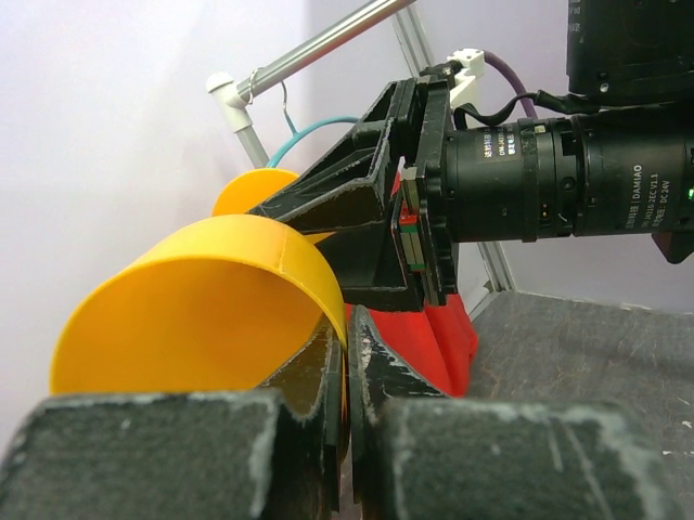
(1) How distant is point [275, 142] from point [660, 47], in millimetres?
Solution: 517 mm
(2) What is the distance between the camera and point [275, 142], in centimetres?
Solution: 60.5 cm
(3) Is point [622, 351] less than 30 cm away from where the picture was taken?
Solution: No
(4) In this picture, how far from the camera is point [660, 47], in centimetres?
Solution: 14.6 cm
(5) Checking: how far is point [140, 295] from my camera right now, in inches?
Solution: 5.4 in
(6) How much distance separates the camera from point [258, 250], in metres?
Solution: 0.112 m
